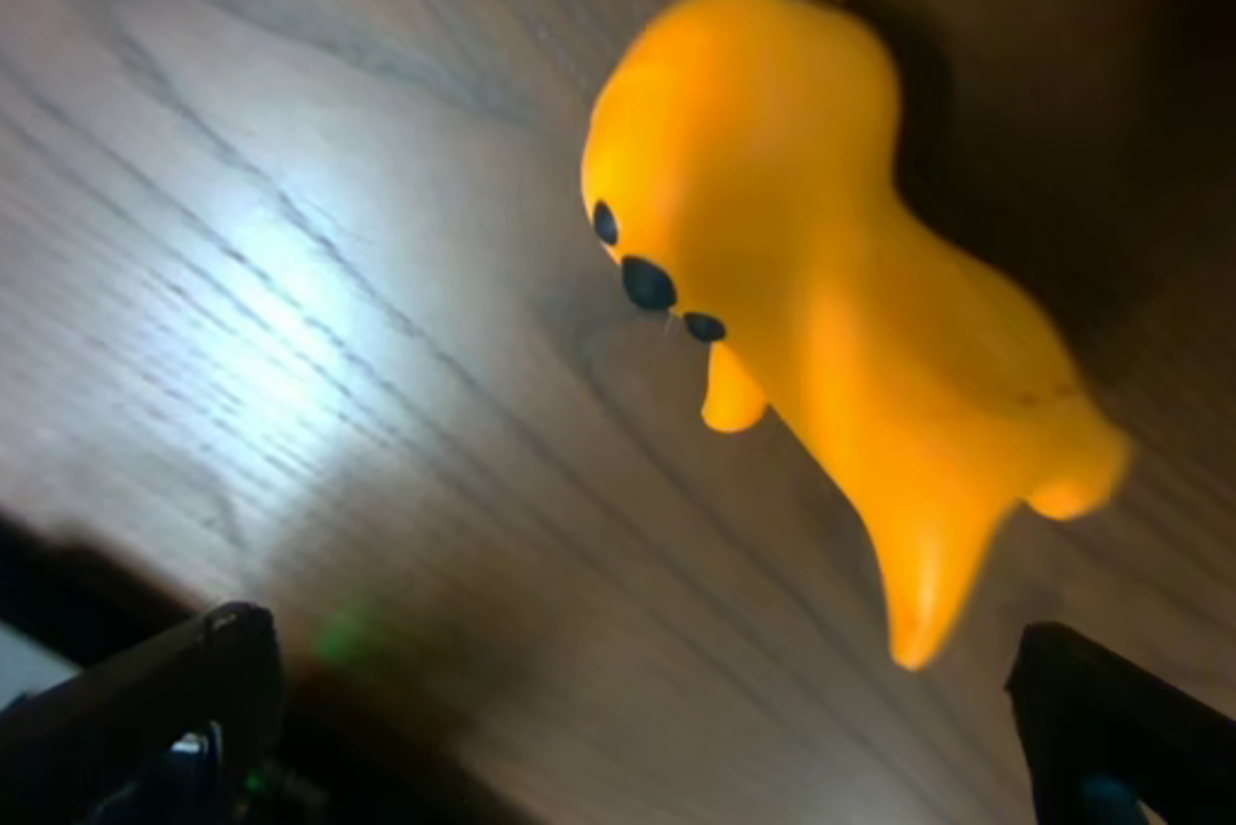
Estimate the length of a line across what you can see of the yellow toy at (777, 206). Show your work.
True span ≈ 12.6 cm
Endpoints: (660, 17), (987, 546)
Apparent span = √((987 − 660)² + (546 − 17)²) = 622 px
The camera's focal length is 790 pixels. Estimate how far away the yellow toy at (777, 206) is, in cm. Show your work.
Distance = focal length × true span ÷ apparent span = 790 × 12.6 ÷ 622 = 16.0 cm
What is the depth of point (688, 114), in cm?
14.3
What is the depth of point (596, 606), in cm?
24.6
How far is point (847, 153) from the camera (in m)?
0.149
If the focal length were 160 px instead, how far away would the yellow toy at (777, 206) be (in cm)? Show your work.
Distance = focal length × true span ÷ apparent span = 160 × 12.6 ÷ 622 = 3.2 cm
